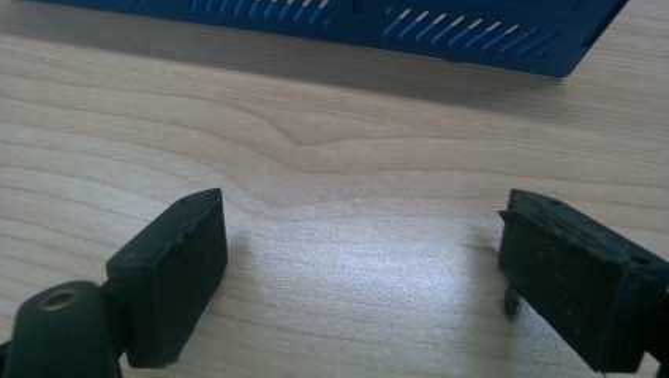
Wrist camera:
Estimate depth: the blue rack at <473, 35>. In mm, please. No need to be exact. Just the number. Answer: 128
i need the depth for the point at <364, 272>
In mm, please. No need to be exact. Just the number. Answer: 100
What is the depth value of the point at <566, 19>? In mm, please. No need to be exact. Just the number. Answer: 116
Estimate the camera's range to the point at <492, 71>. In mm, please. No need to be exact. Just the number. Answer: 138
